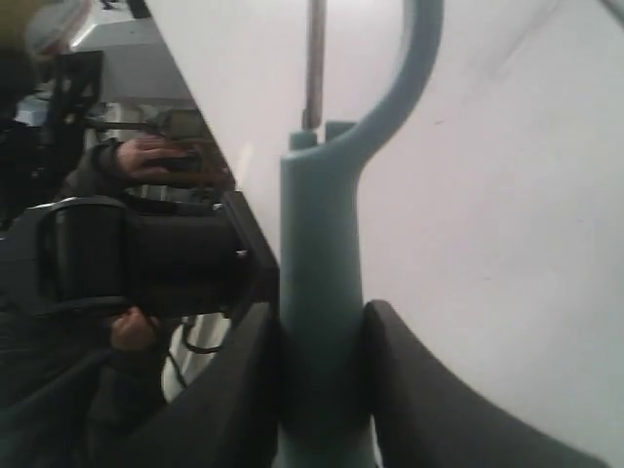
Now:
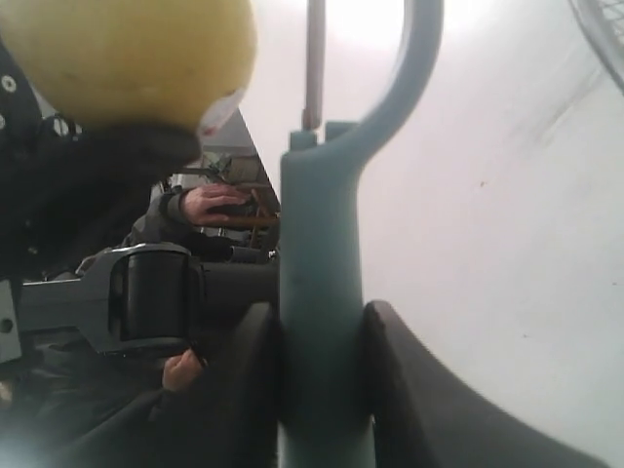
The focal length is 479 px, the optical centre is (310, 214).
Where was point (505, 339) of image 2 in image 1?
[461, 284]
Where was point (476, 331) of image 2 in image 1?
[431, 277]
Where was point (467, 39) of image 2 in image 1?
out of view
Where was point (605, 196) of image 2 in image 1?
[568, 130]
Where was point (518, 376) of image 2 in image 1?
[473, 320]
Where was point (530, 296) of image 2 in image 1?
[487, 239]
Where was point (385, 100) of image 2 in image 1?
moved
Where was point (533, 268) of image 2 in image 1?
[491, 210]
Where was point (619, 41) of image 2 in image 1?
out of view
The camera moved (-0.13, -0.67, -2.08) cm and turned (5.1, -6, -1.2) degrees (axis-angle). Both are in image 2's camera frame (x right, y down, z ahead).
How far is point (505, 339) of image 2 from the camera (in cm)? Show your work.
Match in image 1: (461, 284)
Lens distortion: small
Corrected for the turn = (461, 284) rotated by (-5.1, 6, 1.2) degrees = (520, 336)
Disparity in x = 520 - 505 = 15 px
Pixels from centre = 520 - 310 = 210 px
Depth = (focal length × move right - pixels from centre × move ahead) / disparity = (479 × (-0.13) - 210 × (-2.08)) / 15 = (-62.27 - (-436.8)) / 15 = 374.53 / 15 = 25.0 cm
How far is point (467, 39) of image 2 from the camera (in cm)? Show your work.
Match in image 1: out of view, so can't triangulate
Depth ≈ 29.9 cm
